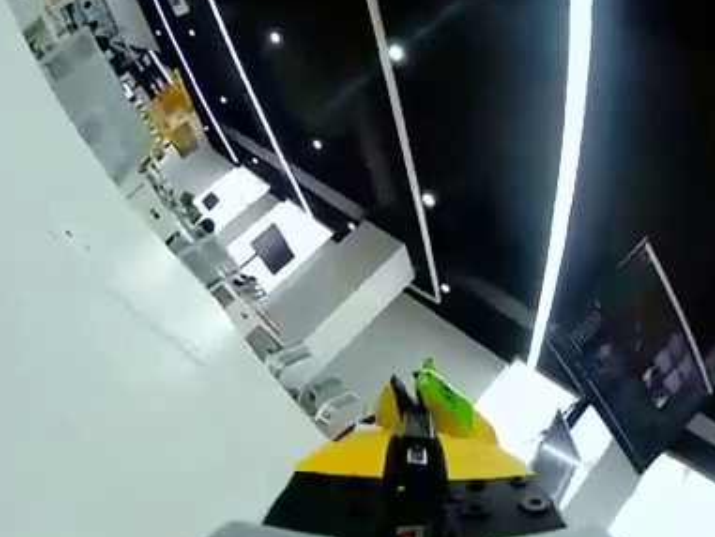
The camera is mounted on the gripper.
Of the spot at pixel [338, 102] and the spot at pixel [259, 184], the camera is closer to the spot at pixel [338, 102].
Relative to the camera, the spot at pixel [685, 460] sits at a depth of 3.02 meters.
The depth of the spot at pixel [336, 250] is 4.91 meters.
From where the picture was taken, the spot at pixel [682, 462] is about 3.06 meters away.
